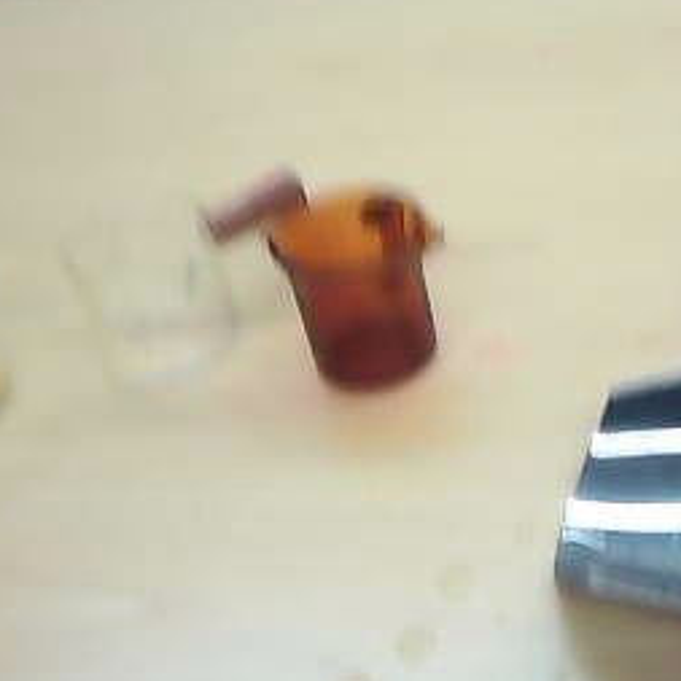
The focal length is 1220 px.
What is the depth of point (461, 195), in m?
0.579
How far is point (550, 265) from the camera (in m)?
0.525
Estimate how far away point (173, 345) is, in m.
0.519
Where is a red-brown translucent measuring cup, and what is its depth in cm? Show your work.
Position in the image: (348, 248)
Opposite edges: (336, 194), (407, 374)
Apparent size = √((407 − 336)² + (374 − 194)²) = 193 px
Physical size ≈ 7.8 cm
Depth = focal length × physical size ÷ apparent size = 1220 × 7.8 ÷ 193 = 49.3 cm
